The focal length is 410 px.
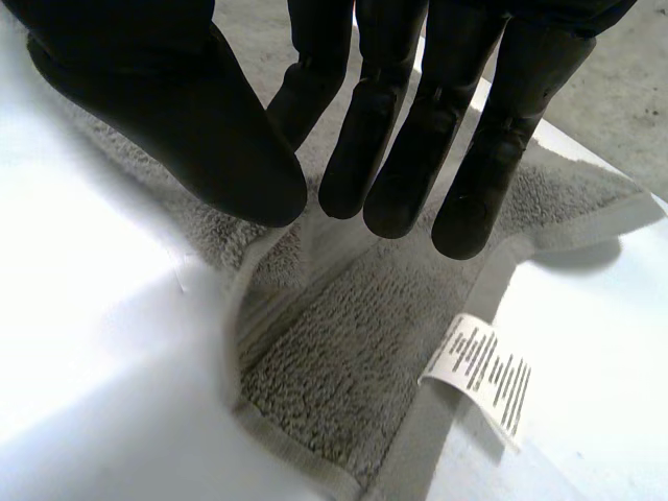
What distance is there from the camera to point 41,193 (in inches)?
6.23

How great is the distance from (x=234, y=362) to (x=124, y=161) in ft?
0.351

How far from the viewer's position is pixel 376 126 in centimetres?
13.2

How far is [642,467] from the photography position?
178mm

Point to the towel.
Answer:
[344,364]

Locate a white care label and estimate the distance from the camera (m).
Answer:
(481, 366), 0.161 m

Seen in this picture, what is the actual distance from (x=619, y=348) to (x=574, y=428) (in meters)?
0.084

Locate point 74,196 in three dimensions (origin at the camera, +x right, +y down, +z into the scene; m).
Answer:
(-0.101, -0.020, 0.162)

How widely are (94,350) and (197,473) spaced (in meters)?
0.048

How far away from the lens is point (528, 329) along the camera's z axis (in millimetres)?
212

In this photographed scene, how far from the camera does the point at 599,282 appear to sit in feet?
0.906

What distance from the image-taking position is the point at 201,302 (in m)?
0.147

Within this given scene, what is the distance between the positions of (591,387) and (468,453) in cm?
9.6

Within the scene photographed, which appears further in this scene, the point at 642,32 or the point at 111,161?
the point at 642,32

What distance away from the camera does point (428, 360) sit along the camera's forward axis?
0.162 m

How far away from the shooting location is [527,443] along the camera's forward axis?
0.528 ft

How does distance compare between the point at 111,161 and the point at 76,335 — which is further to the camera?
the point at 111,161

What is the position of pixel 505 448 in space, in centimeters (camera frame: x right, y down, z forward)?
(6.6, 7.6, 15.4)

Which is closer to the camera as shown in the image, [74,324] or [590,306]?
[74,324]
